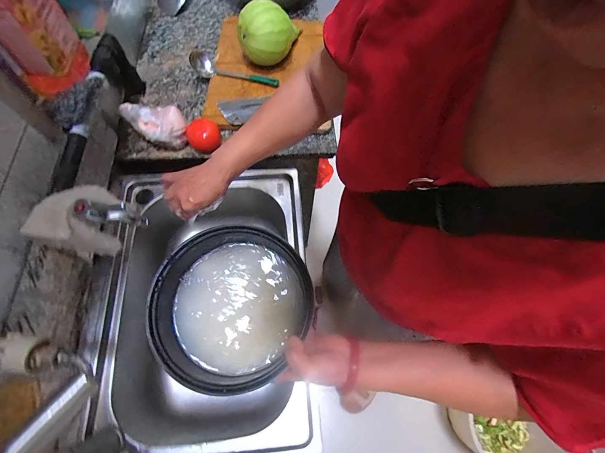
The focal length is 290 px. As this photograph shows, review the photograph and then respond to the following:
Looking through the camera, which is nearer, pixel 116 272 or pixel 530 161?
pixel 530 161

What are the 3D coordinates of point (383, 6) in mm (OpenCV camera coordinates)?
(60, -164, 213)

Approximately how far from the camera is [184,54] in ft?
2.467

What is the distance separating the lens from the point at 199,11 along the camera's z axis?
826 mm

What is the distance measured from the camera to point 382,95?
24.3cm

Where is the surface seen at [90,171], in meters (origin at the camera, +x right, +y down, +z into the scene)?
(-0.399, -0.103, 0.541)

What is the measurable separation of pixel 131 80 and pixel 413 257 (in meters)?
0.738

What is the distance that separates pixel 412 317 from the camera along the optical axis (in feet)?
1.008

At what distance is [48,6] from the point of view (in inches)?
17.72

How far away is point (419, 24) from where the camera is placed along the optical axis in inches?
7.93

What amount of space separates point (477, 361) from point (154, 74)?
88.1 cm

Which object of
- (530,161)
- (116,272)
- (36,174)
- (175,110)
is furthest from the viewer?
(175,110)

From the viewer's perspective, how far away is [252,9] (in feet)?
2.016

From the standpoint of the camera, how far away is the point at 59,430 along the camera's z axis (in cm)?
25.4

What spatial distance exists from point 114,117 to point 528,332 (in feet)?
2.531

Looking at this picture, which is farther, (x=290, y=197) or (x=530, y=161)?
(x=290, y=197)

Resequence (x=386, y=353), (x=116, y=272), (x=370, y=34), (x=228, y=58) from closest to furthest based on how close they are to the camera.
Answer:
(x=370, y=34) → (x=386, y=353) → (x=116, y=272) → (x=228, y=58)

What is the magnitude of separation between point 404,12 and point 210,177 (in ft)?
1.103

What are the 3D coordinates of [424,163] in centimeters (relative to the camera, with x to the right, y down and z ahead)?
(9.0, -4.6, 21.0)

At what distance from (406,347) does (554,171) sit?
272 mm

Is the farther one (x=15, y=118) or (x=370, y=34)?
(x=15, y=118)

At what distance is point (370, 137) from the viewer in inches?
10.65

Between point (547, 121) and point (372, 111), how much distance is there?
5.38 inches
